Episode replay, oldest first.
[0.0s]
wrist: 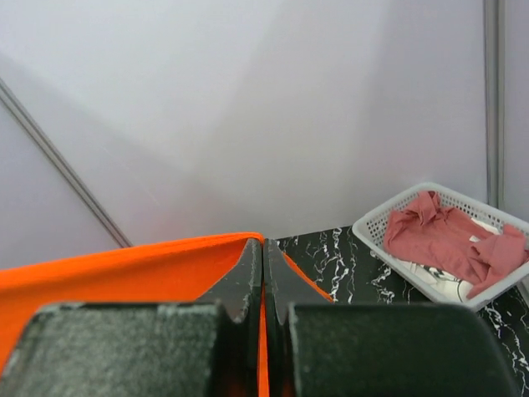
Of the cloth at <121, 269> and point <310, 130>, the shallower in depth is the cloth at <121, 269>.
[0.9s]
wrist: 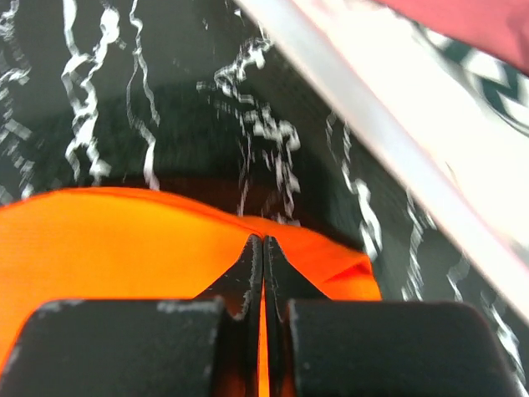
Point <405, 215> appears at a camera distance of 22.3 cm.
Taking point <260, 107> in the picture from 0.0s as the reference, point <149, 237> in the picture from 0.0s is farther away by 35.6 cm.
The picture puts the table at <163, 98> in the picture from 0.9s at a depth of 22.0 cm.
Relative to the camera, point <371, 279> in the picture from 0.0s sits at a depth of 82.3 cm.
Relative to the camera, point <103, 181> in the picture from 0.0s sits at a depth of 106.7 cm.
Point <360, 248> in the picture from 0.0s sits 91.8 cm from the camera.
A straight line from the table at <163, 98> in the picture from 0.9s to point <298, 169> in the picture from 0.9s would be 10.3 cm long.
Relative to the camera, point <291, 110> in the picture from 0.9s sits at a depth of 21.7 cm.
